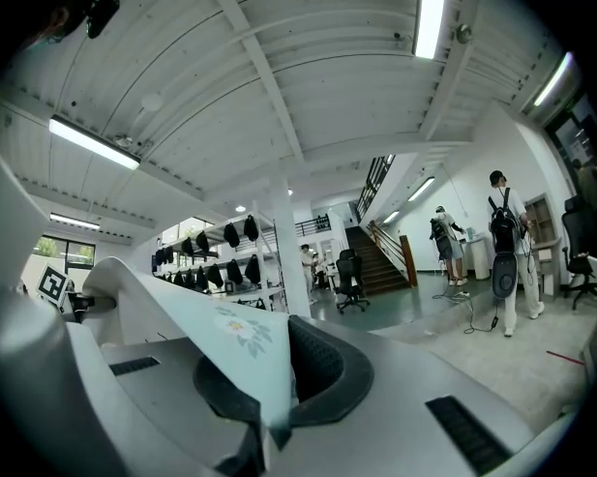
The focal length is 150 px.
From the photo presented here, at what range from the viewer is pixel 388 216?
13.978 ft

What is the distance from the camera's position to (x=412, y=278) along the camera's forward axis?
2929 millimetres

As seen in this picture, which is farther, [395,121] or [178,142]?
[395,121]

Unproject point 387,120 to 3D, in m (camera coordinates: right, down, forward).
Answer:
(1.209, -1.603, 1.517)

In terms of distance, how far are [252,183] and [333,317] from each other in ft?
8.41

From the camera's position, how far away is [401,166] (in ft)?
8.18

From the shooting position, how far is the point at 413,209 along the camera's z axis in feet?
13.09

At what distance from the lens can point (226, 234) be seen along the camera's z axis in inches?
55.39

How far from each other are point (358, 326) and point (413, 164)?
2.93 meters

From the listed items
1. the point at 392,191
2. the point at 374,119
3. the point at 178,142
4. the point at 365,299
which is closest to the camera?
the point at 178,142

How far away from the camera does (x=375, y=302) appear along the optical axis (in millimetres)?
2557

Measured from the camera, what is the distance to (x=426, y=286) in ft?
8.21

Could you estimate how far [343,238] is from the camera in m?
3.52

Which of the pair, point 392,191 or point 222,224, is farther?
point 392,191

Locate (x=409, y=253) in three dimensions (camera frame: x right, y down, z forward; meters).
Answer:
(2.684, 0.330, 3.060)

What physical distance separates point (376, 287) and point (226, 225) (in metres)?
3.52

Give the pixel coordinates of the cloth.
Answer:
(169, 295)

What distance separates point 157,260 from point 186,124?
6.328 feet
